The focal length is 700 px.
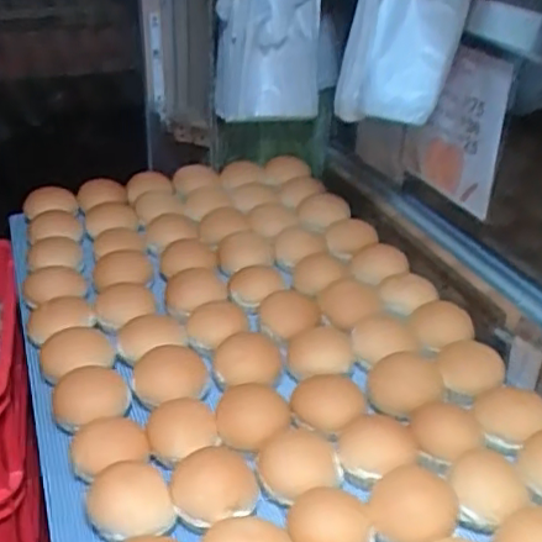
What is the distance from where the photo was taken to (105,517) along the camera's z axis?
0.710m

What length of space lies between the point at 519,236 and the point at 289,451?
0.643 m

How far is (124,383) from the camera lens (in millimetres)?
863

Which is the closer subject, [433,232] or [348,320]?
[348,320]

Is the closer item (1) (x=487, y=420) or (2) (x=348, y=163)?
(1) (x=487, y=420)

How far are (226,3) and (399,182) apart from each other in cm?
42.8

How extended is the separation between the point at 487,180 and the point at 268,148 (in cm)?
50.2

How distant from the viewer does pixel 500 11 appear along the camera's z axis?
92.5 centimetres

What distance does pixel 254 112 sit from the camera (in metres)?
1.304

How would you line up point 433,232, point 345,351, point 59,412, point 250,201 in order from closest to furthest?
point 59,412
point 345,351
point 433,232
point 250,201

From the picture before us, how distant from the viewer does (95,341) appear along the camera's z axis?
37.22 inches

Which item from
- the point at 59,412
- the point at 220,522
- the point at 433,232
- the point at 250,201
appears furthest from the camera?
the point at 250,201

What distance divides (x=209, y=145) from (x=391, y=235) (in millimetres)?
437

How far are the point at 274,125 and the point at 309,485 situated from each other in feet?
2.459

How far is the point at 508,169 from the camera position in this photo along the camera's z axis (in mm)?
1297

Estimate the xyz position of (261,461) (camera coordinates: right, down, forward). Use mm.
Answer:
(-11, 210, 771)

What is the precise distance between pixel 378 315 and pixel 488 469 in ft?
1.020

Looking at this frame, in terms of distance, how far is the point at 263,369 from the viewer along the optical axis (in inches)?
35.76

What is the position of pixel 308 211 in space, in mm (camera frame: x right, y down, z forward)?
(65, -105, 1260)

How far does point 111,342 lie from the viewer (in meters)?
0.958

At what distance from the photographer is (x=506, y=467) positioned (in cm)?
78.6

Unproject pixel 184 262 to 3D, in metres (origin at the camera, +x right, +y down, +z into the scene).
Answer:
(-0.139, -0.014, 1.130)

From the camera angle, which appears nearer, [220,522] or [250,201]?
[220,522]
